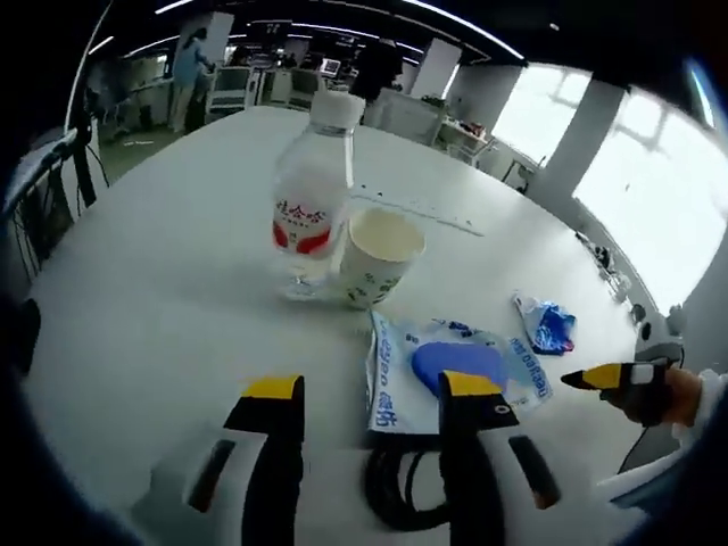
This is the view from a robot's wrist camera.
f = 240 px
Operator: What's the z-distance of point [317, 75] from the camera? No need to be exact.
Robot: 182 cm
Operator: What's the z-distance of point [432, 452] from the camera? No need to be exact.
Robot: 15 cm
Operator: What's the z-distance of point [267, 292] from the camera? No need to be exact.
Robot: 21 cm
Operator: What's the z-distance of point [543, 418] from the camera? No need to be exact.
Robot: 20 cm
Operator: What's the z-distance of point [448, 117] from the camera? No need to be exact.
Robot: 308 cm
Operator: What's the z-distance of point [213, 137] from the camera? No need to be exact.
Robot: 42 cm
